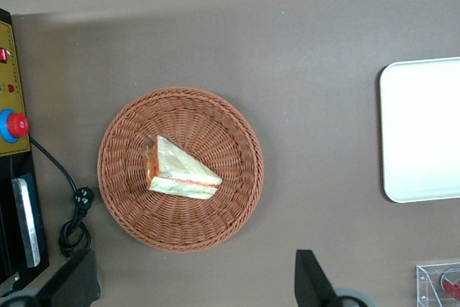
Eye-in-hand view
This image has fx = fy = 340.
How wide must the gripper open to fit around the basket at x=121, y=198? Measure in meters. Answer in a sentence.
The basket at x=121, y=198 measures 0.292 meters across.

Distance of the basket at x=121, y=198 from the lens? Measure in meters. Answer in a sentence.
From the viewpoint of this photo, the basket at x=121, y=198 is 0.622 meters away.

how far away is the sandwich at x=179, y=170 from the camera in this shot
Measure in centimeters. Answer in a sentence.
From the viewpoint of this photo, the sandwich at x=179, y=170 is 54.8 centimeters away.

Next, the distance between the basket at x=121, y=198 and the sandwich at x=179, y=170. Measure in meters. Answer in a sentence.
Measured point to point, the basket at x=121, y=198 and the sandwich at x=179, y=170 are 0.149 meters apart.

